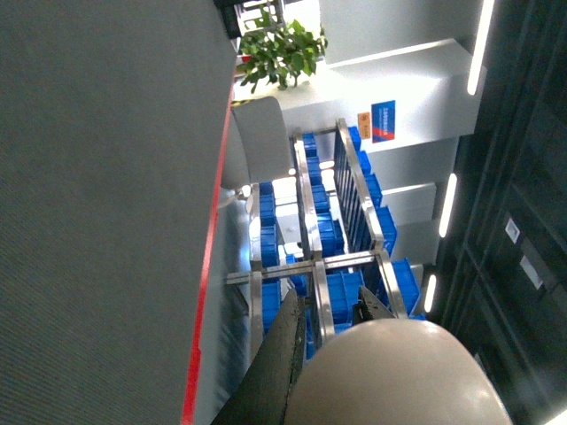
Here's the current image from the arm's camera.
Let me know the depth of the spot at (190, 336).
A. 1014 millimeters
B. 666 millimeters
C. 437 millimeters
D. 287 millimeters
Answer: C
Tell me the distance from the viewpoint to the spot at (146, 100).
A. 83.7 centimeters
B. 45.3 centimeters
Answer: B
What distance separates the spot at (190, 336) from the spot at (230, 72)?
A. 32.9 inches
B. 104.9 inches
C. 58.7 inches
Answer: A
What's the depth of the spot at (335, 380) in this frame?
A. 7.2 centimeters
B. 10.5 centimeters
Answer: A
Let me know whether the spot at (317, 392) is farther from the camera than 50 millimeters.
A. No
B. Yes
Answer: B
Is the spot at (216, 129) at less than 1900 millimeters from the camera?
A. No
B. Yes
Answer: B
